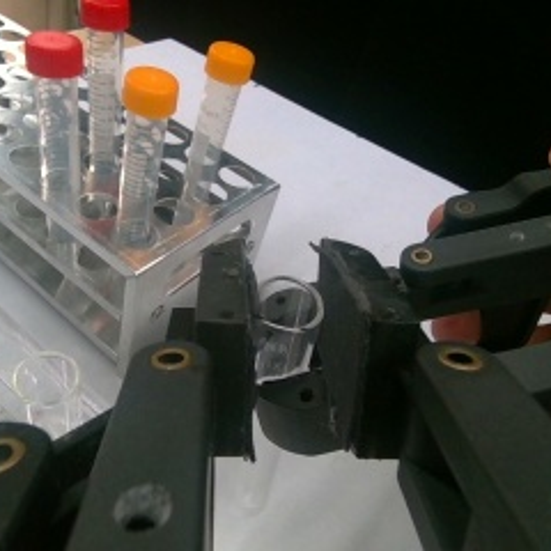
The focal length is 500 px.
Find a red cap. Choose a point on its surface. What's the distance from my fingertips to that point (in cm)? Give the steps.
Where the fingertips would meet: at (276, 284), depth ≈ 11.2 cm
Red cap: at (53, 49), depth ≈ 17.7 cm
Ahead = object depth − fingertip depth = 17.7 − 11.2 = 6.5 cm
Right of the fingertips ≈ -7.3 cm
Down from the fingertips ≈ -8.3 cm
Total distance = √(ahead² + right² + down²) = √(6.5² + (-7.3)² + (-8.3)²) = 12.8 cm
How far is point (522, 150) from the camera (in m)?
0.886
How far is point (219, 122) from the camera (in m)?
0.236
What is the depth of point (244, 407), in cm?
8.2
